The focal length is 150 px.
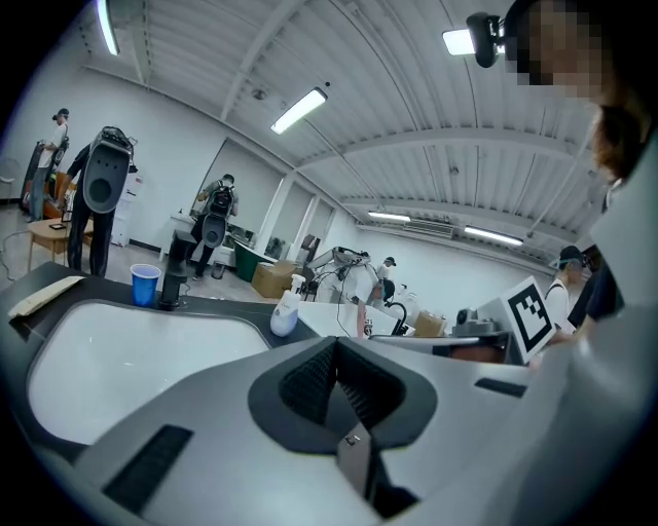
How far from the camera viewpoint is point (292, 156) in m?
3.091

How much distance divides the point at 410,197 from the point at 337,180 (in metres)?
1.785

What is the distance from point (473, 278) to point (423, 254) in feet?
4.850

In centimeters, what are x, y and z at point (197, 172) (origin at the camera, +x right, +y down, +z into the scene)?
(-253.0, -172.8, 217.4)

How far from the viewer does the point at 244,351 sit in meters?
0.278

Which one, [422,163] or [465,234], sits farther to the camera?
[465,234]

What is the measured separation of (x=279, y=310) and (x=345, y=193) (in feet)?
14.287

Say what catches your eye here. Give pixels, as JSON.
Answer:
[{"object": "cup", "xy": [145, 286]}]

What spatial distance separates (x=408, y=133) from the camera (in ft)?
5.009

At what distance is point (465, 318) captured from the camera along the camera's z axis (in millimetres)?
144

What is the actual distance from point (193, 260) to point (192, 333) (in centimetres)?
281.9

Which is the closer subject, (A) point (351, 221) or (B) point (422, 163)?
(B) point (422, 163)

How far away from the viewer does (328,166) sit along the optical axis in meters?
3.108

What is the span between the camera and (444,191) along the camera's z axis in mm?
2310

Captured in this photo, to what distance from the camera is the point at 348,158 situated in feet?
8.609

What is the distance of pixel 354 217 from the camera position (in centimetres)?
494.6

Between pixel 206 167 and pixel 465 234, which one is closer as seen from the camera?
pixel 206 167

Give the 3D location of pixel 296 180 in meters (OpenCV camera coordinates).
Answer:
(-0.853, -2.085, 3.623)
